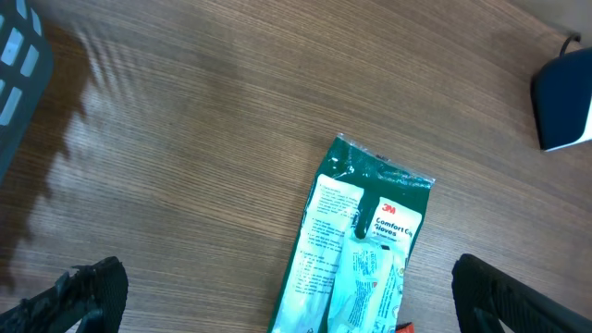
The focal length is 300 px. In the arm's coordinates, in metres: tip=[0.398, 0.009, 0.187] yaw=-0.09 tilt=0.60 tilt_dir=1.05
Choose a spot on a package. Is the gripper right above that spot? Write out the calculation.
Package: pixel (368, 195)
Going straight down, the gripper lands at: (238, 218)
Error right in the picture ~ 0.133 m
Error up in the picture ~ 0.022 m
Picture right, in the arm's axes = (cos(yaw), sin(yaw)) = (cos(-0.09), sin(-0.09)) = (0.996, -0.090)
Picture up, in the arm's axes = (-sin(yaw), cos(yaw)) = (0.090, 0.996)
Move = error right * picture right + error up * picture up = 0.133 * (0.996, -0.090) + 0.022 * (0.090, 0.996) = (0.134, 0.010) m
Target = tip + move = (0.398, 0.009) + (0.134, 0.010) = (0.532, 0.019) m
Distance to move = sqrt(0.134**2 + 0.010**2) = 0.134 m
Lined up (within 0.02 m)? 0.134 >= 0.02, so no
